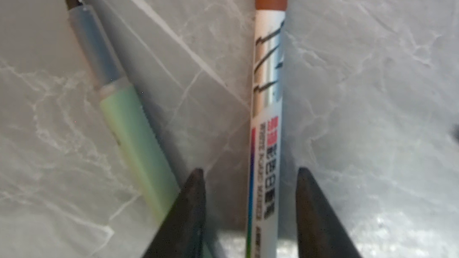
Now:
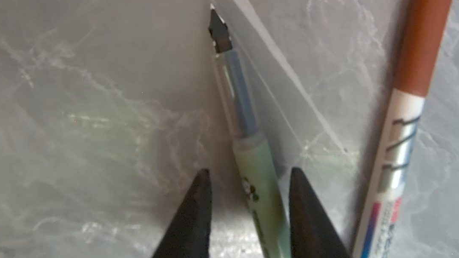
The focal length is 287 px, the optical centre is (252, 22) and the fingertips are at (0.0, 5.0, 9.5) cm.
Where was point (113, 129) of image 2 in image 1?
[12, 102]
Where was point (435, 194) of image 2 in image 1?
[334, 115]
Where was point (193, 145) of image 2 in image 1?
[81, 105]
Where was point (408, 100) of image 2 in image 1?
[265, 16]
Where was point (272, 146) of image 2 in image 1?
[142, 92]
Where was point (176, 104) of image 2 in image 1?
[60, 69]
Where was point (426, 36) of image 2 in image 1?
out of view
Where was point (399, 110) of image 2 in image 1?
[258, 29]
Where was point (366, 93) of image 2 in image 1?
[237, 23]
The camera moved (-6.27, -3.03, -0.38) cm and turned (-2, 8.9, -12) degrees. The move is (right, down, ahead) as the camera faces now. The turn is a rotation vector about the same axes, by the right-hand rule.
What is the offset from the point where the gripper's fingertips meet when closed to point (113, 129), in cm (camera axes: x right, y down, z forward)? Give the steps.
In image 1: (12, 102)
Lens distortion: small
With the camera's turn undone = (12, 102) rotated by (2, -8.9, 12) degrees = (-87, 39)
Shift in x = -87 − 113 = -200 px
Pixels from centre = -87 − 252 = -339 px
Depth = (focal length × move right − pixels from centre × move ahead) / shift = (287 × (-6.27) − (-339) × (-0.38)) / (-200) = (-1799.49 − 128.82) / (-200) = -1928.31 / (-200) = 9.6 cm
Right of the camera ≈ -4.7 cm
Down from the camera ≈ 3.4 cm
Offset = (right, down, depth) − fingertips = (-4.7, 3.4, 9.6) − (0.0, 5.0, 9.5) = (-4.7, -1.6, 0.1) cm
Between the fingers? maybe
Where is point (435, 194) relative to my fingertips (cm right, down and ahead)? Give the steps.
In image 1: (334, 115)
Lens distortion: small
With the camera's turn undone = (334, 115) rotated by (2, -8.9, 12) degrees = (268, 112)
Shift in x = 268 − 435 = -167 px
Pixels from centre = 268 − 252 = 16 px
Depth = (focal length × move right − pixels from centre × move ahead) / shift = (287 × (-6.27) − 16 × (-0.38)) / (-167) = (-1799.49 − (-6.08)) / (-167) = -1793.41 / (-167) = 10.7 cm
Right of the camera ≈ 6.9 cm
Down from the camera ≈ 6.1 cm
Offset = (right, down, depth) − fingertips = (6.9, 6.1, 10.7) − (0.0, 5.0, 9.5) = (6.9, 1.1, 1.2) cm
Between the fingers? no
